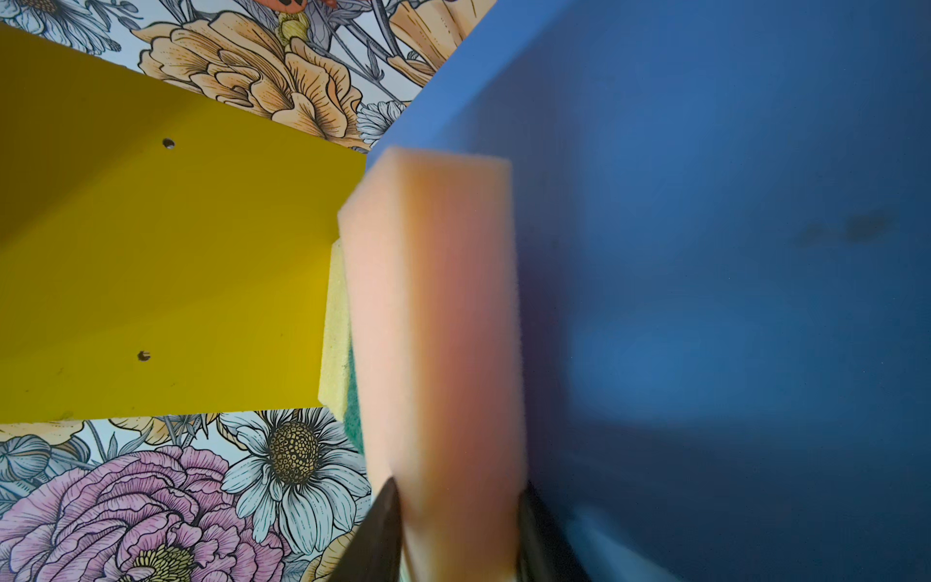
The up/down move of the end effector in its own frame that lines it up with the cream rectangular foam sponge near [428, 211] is 7cm up.
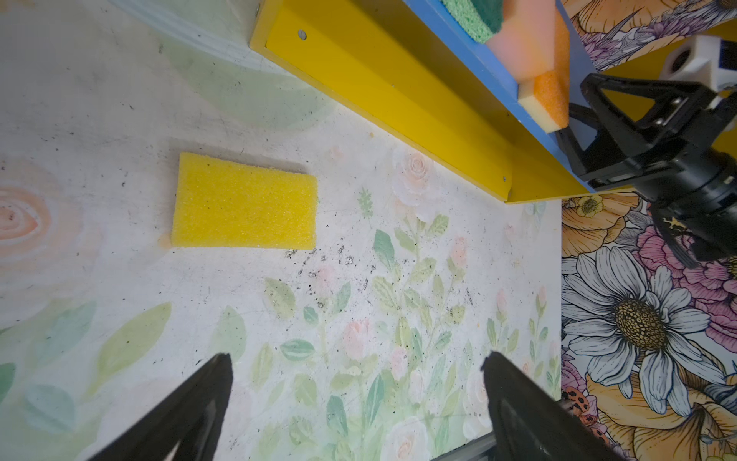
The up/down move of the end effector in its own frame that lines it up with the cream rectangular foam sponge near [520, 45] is 11cm up.
